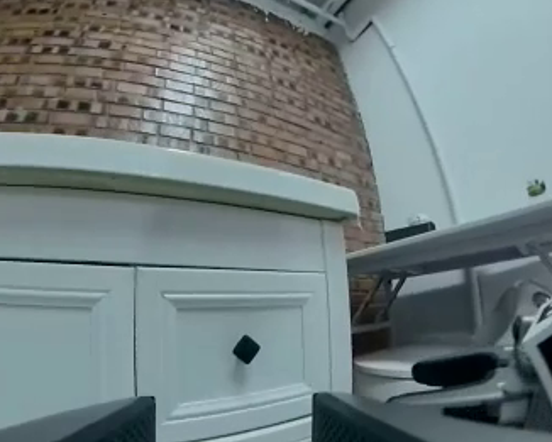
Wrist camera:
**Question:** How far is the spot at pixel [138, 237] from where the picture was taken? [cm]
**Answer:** ~28.4 cm

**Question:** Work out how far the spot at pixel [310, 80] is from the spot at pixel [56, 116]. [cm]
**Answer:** ~120.8 cm

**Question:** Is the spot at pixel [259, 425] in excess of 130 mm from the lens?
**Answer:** Yep

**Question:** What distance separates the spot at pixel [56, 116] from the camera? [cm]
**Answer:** ~64.1 cm

